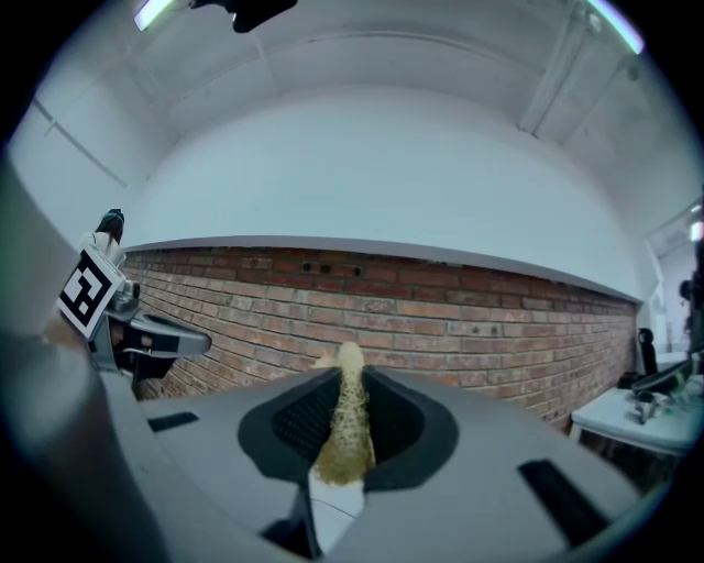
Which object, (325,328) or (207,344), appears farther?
(325,328)

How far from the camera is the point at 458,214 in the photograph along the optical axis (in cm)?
47.9

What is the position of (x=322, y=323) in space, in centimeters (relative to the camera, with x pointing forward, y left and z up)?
(55.6, 10.6, -13.7)

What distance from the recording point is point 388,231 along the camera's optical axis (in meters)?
0.477

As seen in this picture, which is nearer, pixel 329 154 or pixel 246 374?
pixel 246 374

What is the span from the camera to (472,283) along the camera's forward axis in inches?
21.77

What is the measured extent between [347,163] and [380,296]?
20.97 inches

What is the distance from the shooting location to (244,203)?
0.559m

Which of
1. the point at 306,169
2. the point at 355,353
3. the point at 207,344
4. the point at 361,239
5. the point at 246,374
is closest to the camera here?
the point at 355,353

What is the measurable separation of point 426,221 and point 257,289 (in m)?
0.658

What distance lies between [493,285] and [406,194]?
1.594 feet

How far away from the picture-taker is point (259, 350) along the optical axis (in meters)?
0.541

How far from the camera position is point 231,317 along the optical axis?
1.911ft

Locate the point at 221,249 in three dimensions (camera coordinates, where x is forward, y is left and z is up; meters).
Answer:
(0.678, 0.645, 0.171)

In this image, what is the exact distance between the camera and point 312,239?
508 millimetres

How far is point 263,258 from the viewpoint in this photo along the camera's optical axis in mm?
641

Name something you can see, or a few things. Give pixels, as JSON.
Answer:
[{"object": "sponge", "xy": [349, 430]}]
